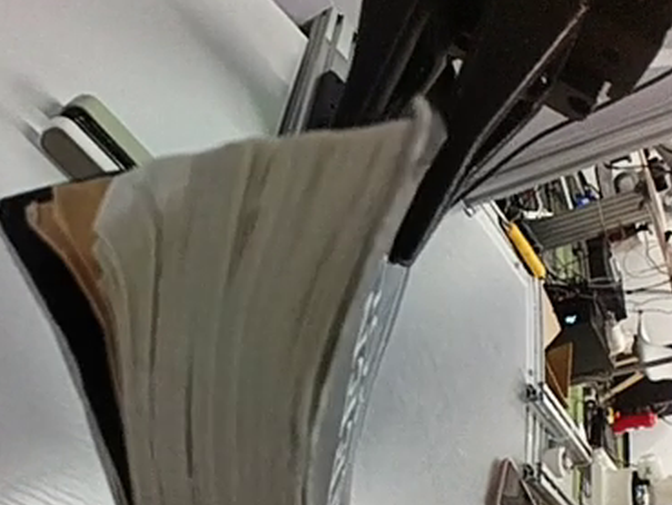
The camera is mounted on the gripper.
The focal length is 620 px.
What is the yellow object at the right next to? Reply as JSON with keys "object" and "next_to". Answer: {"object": "yellow object", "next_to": "edge of the pale work surface"}
what is distance of the page block @ column 237, row 398 to the camera
[cm] Format: JSON Answer: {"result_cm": 5.2}
depth of pixel column 431, row 336
[cm] Format: JSON Answer: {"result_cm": 63.3}
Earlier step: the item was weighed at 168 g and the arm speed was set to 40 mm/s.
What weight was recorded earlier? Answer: The recorded weight was 168 g.
how far past pixel column 82, row 135 is pixel column 151, row 149, depth-wise
[cm] Format: JSON Answer: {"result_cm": 7.7}
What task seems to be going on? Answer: Handling a thick book
distance camera pixel column 473, row 97
[cm] Format: JSON Answer: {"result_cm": 13.9}
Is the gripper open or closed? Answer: Can't tell from this view
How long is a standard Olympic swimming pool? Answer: A standard Olympic swimming pool is 50 metres long.
